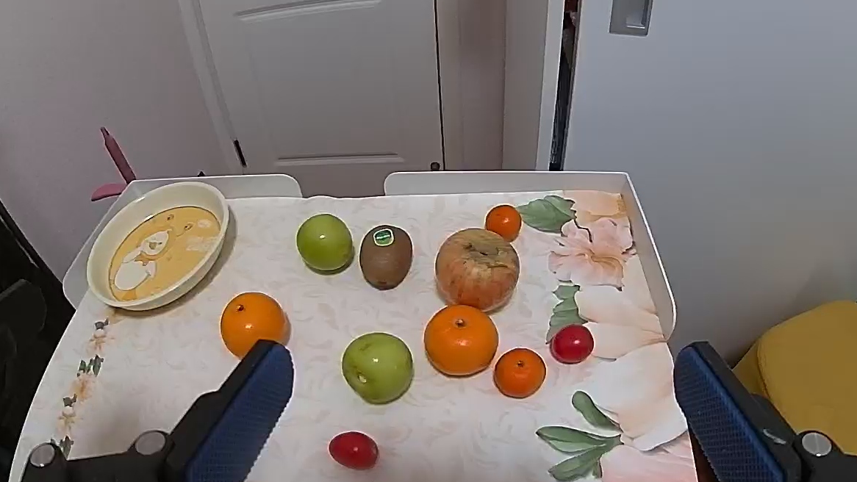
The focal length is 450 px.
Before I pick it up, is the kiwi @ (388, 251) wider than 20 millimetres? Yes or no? Yes.
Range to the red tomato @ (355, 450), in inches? I'd estimate 10.7 inches.
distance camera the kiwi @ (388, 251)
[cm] The camera is 40.2 centimetres from the kiwi @ (388, 251).
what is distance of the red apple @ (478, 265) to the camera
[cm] 35.5 centimetres from the camera.
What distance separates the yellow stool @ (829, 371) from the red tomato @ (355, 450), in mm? Roughly 834 millimetres in a straight line.
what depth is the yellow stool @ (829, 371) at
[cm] About 62.5 centimetres from the camera.
